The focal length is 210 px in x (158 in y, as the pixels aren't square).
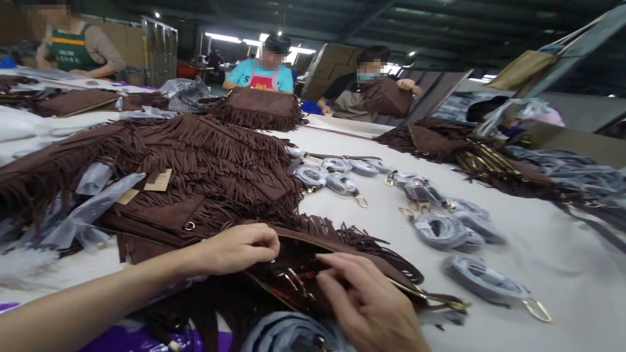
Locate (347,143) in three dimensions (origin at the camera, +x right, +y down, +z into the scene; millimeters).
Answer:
(149, -211, 1140)

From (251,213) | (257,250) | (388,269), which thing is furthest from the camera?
(251,213)

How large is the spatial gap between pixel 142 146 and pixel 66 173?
0.141 m

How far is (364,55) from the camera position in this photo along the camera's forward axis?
1.601 metres

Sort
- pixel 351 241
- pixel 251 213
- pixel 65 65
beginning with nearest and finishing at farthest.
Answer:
pixel 251 213 < pixel 351 241 < pixel 65 65

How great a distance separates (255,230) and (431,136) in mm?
1283

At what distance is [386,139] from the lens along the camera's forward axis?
1.349m

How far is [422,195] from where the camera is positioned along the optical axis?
0.709 m

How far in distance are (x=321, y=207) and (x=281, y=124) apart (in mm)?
643

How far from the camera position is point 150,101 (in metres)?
0.823

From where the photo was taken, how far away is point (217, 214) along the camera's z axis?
35.0cm

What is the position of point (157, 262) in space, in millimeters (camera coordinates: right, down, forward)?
(-150, 117, 179)

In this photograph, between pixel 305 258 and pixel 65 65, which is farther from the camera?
pixel 65 65

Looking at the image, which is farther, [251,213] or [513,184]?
[513,184]

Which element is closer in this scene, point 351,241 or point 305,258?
point 305,258

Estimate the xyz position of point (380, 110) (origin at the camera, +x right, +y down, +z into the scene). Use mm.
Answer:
(344, -483, 1343)

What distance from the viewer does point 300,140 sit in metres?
0.956

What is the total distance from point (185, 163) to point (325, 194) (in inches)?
14.92

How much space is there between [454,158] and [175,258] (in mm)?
1323

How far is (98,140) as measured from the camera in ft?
0.999

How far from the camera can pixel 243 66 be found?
151.5cm

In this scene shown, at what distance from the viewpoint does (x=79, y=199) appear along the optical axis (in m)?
0.245

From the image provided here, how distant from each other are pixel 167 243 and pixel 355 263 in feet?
0.856
